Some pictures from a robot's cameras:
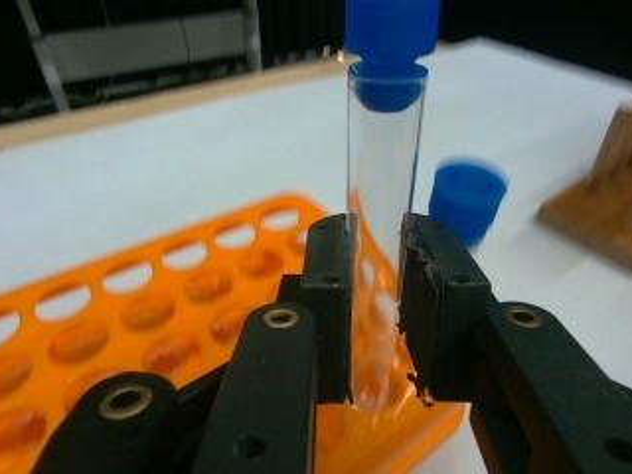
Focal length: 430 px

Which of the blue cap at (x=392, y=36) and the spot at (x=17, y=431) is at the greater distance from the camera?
spot at (x=17, y=431)
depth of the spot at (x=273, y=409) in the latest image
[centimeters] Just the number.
5.4
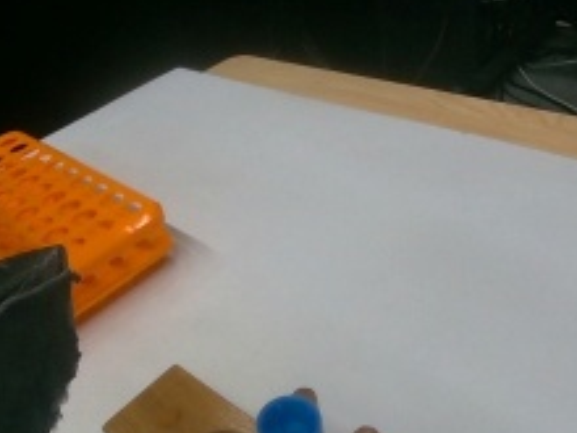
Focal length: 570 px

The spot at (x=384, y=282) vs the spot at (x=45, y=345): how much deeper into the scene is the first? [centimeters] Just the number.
27.7
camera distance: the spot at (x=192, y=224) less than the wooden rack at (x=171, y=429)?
no
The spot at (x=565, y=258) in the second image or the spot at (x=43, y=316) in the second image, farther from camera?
spot at (x=565, y=258) in the second image
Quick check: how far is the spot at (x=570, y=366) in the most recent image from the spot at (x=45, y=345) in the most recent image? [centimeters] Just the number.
27.5
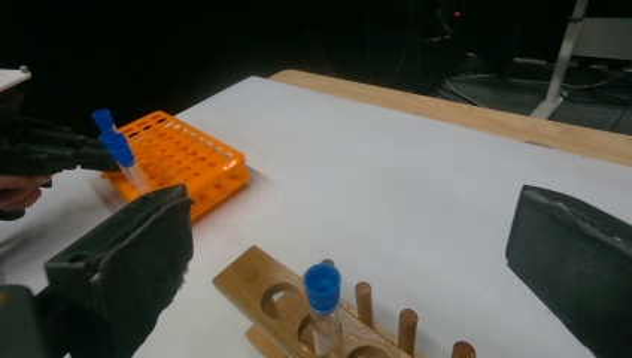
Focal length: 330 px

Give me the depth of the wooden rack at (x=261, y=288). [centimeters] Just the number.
18.8
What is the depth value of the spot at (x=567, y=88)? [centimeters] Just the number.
161.0
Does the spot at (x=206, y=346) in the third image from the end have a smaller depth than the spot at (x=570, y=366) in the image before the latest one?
yes
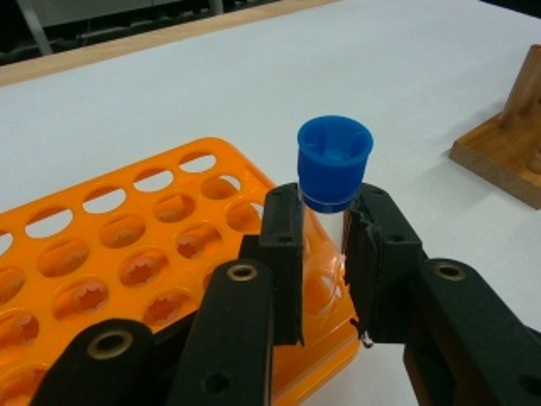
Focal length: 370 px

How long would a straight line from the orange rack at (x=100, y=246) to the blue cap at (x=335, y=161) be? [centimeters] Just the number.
11.4
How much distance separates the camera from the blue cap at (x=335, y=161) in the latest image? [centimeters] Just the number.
6.6
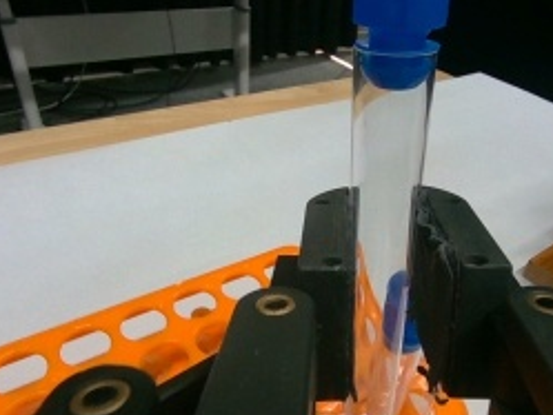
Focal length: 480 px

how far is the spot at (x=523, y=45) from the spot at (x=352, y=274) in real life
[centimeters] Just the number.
129.7
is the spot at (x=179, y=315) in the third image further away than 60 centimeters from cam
no
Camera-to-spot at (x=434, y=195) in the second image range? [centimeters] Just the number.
41.4
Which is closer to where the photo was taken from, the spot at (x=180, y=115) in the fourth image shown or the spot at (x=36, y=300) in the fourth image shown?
spot at (x=36, y=300) in the fourth image shown
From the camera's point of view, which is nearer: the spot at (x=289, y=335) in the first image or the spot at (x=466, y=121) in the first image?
spot at (x=289, y=335) in the first image
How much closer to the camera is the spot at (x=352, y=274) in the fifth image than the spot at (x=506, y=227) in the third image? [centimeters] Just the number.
21.4
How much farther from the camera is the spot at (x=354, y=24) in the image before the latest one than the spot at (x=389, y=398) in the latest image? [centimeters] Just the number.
33.5
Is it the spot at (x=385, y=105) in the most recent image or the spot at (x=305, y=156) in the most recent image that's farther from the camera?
spot at (x=305, y=156) in the most recent image
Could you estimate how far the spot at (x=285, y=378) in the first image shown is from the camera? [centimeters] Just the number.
5.9
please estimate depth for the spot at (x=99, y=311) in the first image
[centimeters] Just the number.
15.3
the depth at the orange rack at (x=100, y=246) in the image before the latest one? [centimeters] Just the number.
14.6
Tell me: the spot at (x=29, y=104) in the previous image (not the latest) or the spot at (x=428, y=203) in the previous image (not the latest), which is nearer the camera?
spot at (x=428, y=203) in the previous image (not the latest)
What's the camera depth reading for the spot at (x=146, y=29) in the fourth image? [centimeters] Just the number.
198.5
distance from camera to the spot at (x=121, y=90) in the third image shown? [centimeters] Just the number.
101.4
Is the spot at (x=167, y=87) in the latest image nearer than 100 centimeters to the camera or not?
no
